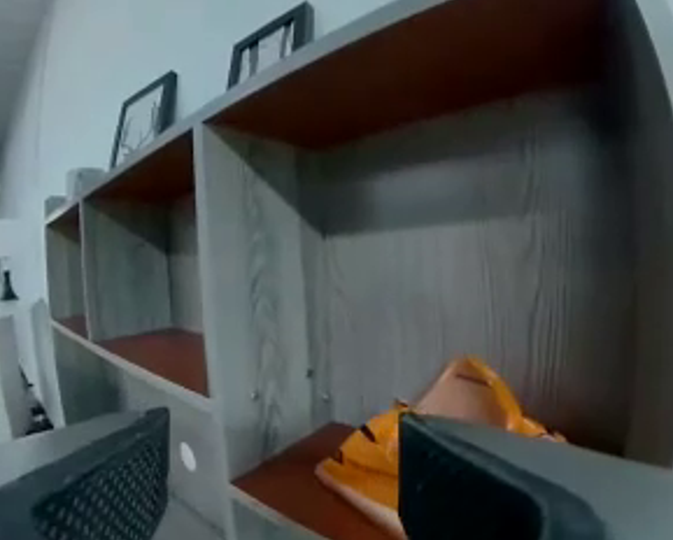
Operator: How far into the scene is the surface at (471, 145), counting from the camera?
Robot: Approximately 25.0 centimeters
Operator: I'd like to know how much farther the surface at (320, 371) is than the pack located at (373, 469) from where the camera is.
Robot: Approximately 12.3 centimeters
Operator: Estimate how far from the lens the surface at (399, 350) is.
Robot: Approximately 29.6 centimeters
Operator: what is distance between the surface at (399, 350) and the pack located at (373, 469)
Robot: Approximately 11.1 centimeters
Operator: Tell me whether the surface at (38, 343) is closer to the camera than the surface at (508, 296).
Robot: No
